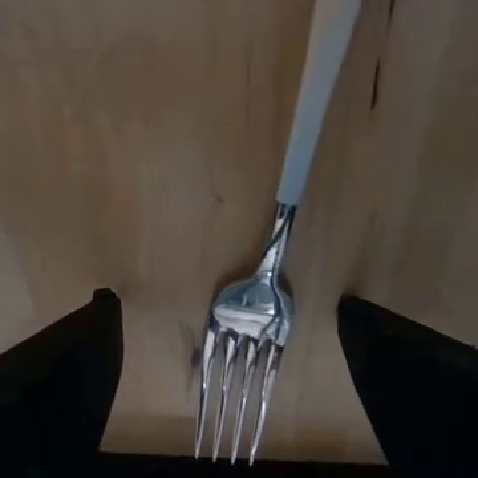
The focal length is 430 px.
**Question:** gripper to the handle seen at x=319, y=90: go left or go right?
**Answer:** right

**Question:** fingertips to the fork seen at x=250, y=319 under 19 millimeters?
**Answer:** yep

